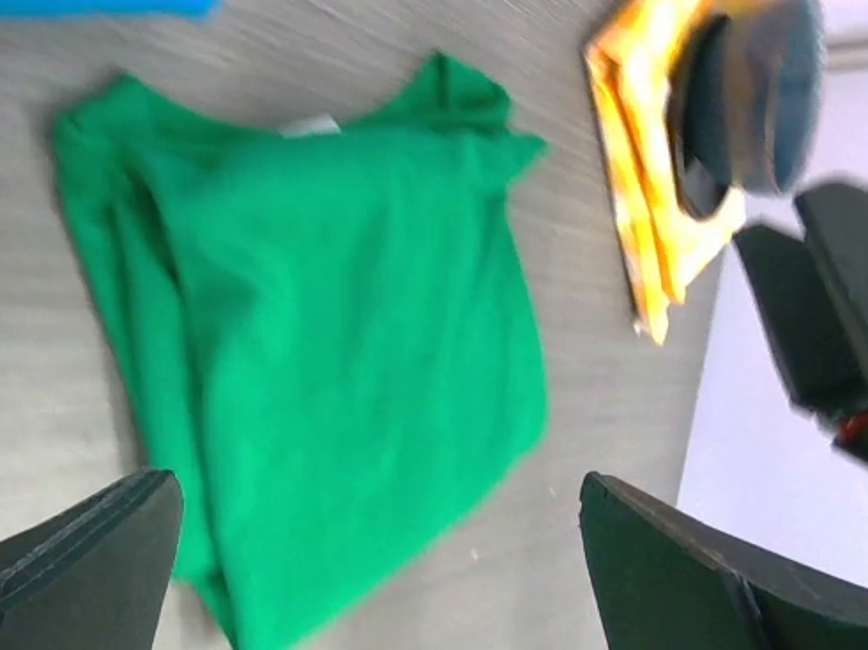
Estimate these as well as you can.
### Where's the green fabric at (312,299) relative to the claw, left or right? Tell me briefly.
Left for the green fabric at (312,299).

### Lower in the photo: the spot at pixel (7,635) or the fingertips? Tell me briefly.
In the photo, the spot at pixel (7,635) appears lower than the fingertips.

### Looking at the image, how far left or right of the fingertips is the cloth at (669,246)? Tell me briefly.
20.5 cm right, more or less.

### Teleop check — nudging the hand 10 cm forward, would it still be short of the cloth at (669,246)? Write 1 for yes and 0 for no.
1

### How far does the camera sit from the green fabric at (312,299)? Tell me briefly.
Approximately 25.9 cm.

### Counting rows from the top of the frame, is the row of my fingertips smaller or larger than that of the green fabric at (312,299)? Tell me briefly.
The row number is larger for the fingertips.

